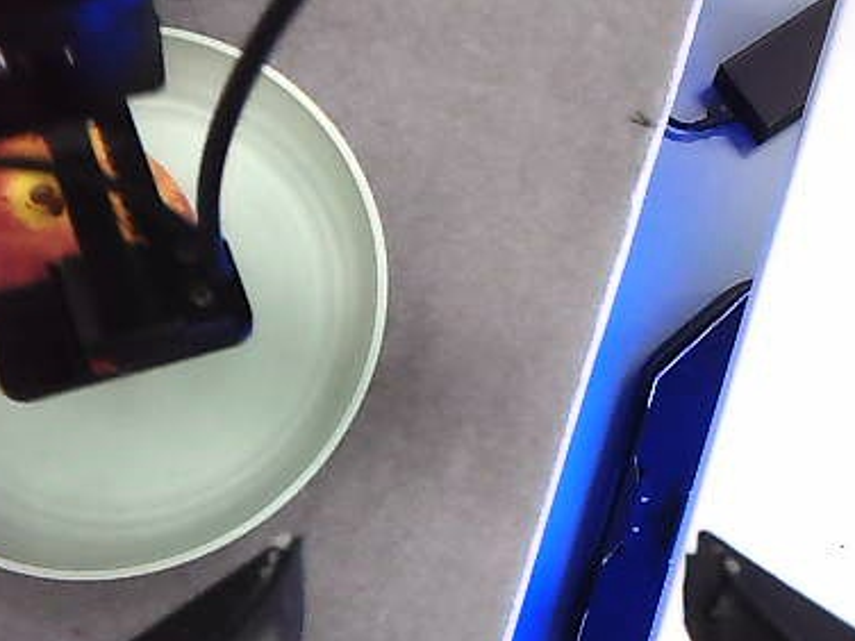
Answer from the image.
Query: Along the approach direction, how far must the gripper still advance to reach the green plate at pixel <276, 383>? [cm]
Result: 24 cm.
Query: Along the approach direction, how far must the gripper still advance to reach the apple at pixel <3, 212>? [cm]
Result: 20 cm.
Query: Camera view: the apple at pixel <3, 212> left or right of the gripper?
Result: Left.
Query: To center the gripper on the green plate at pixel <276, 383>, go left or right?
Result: Left.
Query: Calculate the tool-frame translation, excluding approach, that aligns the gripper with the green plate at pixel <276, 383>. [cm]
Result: Left: 8 cm and down: 7 cm.
